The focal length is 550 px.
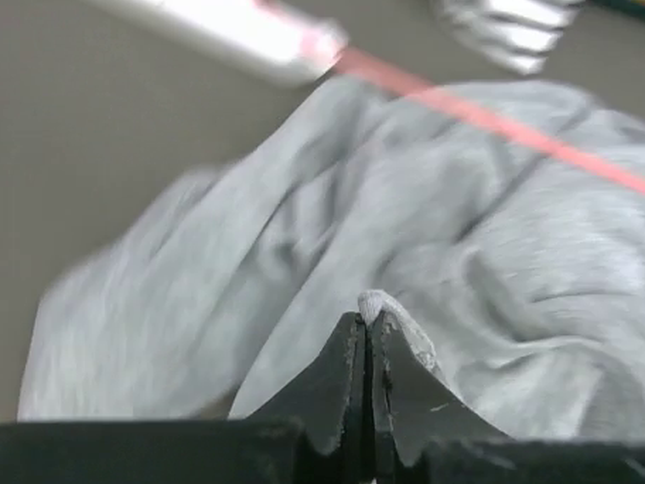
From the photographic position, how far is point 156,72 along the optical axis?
32.3cm

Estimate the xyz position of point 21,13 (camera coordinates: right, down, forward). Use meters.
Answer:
(-0.166, -0.127, 0.322)

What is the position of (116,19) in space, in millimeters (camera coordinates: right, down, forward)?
(-118, -129, 330)

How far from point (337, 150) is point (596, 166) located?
0.149 metres

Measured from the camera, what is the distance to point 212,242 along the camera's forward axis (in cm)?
25.4

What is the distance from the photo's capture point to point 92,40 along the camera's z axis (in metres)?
0.323

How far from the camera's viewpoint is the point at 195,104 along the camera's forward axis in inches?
12.60

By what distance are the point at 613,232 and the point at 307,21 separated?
228 millimetres

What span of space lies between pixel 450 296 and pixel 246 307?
98 millimetres

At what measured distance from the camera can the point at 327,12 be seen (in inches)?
14.07

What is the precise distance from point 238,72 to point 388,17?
0.109 metres

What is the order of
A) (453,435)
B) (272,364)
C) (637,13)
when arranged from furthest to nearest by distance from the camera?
1. (637,13)
2. (272,364)
3. (453,435)

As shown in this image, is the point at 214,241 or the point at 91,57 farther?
the point at 91,57

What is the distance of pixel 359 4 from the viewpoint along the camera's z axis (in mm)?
364

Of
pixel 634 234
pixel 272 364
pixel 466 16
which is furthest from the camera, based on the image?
pixel 466 16

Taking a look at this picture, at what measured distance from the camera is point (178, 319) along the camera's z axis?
0.251 meters

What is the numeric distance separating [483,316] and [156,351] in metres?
0.151

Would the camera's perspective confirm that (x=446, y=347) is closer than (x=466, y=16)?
Yes

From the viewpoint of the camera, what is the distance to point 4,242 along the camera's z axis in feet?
0.915

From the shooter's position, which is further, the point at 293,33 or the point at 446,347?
the point at 293,33

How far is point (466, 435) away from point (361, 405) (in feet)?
0.068

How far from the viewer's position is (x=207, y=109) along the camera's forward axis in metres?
0.320

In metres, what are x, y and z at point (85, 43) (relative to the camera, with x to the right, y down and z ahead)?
(-0.132, -0.111, 0.322)
